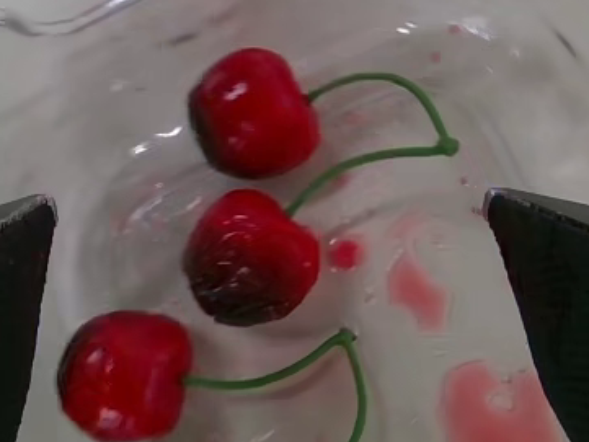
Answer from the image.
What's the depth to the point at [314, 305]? That's 0.162 m.
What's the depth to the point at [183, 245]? That's 0.166 m.
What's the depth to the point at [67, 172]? That's 0.174 m.
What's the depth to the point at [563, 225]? That's 0.085 m.
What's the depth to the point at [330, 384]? That's 0.159 m.
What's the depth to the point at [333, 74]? That's 0.164 m.
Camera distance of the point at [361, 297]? 0.160 m, roughly.
